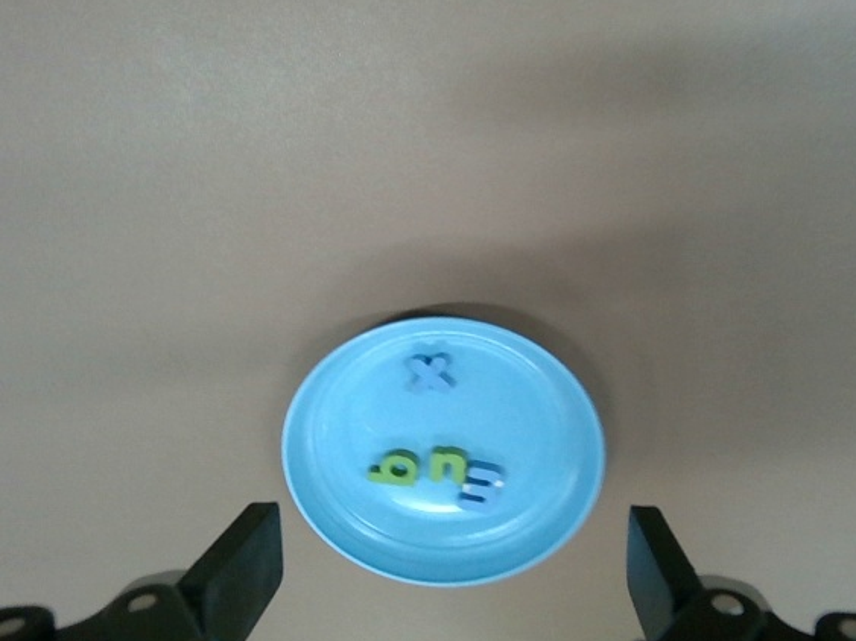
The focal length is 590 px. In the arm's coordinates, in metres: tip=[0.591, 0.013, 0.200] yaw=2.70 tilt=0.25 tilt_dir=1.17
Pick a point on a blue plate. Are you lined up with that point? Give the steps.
Blue plate: at (342, 430)
Where the gripper would land: (468, 322)
Error right in the image ≈ -0.085 m
Error up in the image ≈ -0.081 m
Image right, in the arm's axes = (cos(yaw), sin(yaw)) = (cos(2.70), sin(2.70)) = (-0.904, 0.427)
Image up, in the arm's axes = (-sin(yaw), cos(yaw)) = (-0.427, -0.904)
Move = error right × image right + error up × image up = -0.085 × (-0.904, 0.427) + (-0.081) × (-0.427, -0.904) = (0.111, 0.037) m
New position = tip + move = (0.591, 0.013) + (0.111, 0.037) = (0.702, 0.050) m
Length of the move = √(0.111² + 0.037²) = 0.117 m
Lined up (within 0.02 m)? 0.117 ≥ 0.02, so no
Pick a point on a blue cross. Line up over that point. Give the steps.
Blue cross: at (434, 371)
Where the gripper would land: (468, 322)
Error right in the image ≈ -0.023 m
Error up in the image ≈ -0.038 m
Image right, in the arm's axes = (cos(yaw), sin(yaw)) = (cos(2.70), sin(2.70)) = (-0.904, 0.427)
Image up, in the arm's axes = (-sin(yaw), cos(yaw)) = (-0.427, -0.904)
Move = error right × image right + error up × image up = -0.023 × (-0.904, 0.427) + (-0.038) × (-0.427, -0.904) = (0.037, 0.025) m
New position = tip + move = (0.591, 0.013) + (0.037, 0.025) = (0.628, 0.038) m
Length of the move = √(0.037² + 0.025²) = 0.045 m
Lined up before the move (within 0.02 m)? 0.045 ≥ 0.02, so no
